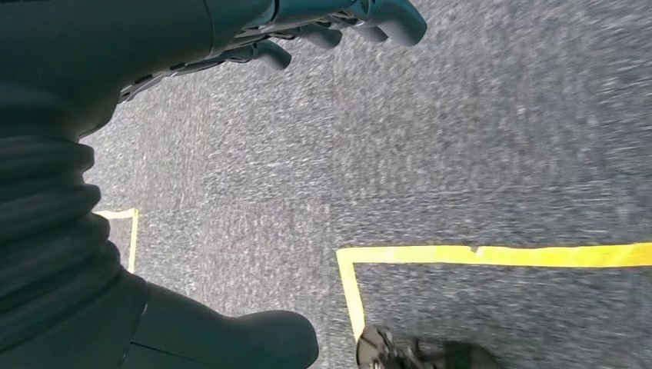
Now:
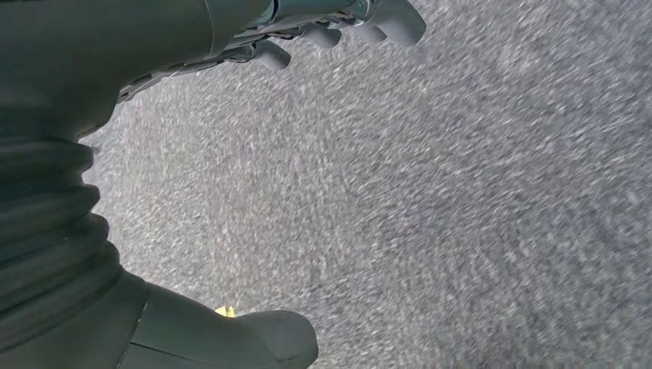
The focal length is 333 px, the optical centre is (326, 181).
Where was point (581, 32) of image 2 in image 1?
out of view
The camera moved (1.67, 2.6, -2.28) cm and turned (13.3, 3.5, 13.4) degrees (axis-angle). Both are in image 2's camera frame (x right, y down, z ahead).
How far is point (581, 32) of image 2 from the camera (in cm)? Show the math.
In image 1: out of view, so can't triangulate
Depth by eye ≈ 41.9 cm
